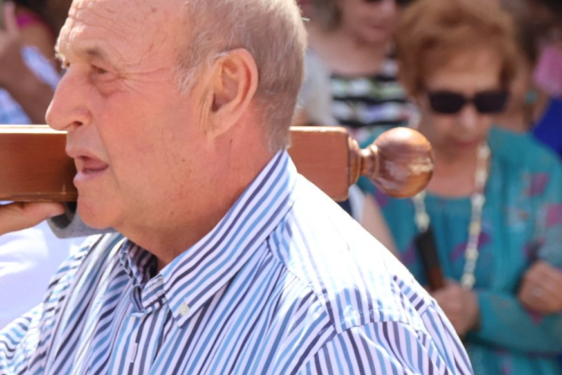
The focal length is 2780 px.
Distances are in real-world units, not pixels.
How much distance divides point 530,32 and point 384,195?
81.7 inches

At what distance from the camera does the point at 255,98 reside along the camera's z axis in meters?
3.70

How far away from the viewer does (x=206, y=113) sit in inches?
144

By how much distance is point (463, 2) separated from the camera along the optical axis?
325 inches

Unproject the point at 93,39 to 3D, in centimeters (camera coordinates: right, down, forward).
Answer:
(-25, -20, 369)

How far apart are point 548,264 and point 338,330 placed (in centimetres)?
444

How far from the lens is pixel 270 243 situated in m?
3.62

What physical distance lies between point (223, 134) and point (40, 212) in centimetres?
33

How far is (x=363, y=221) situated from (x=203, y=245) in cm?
389

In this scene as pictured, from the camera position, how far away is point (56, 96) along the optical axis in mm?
3700

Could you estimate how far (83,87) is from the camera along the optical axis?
12.2 ft

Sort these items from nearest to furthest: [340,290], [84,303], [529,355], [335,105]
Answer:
[340,290] → [84,303] → [529,355] → [335,105]

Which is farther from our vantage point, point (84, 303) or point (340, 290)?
point (84, 303)

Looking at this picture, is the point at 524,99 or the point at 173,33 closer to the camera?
the point at 173,33

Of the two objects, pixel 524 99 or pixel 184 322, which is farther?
pixel 524 99

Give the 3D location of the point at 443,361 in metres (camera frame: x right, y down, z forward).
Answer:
(0.20, 0.21, 3.45)

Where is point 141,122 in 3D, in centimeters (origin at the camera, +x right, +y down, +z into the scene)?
(-18, -9, 365)

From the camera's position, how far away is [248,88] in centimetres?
364

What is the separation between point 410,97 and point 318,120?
0.30m

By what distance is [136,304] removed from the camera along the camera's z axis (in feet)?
12.5

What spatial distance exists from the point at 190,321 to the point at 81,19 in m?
0.45

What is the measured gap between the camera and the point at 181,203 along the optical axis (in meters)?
3.70

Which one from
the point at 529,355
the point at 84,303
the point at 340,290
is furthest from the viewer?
the point at 529,355
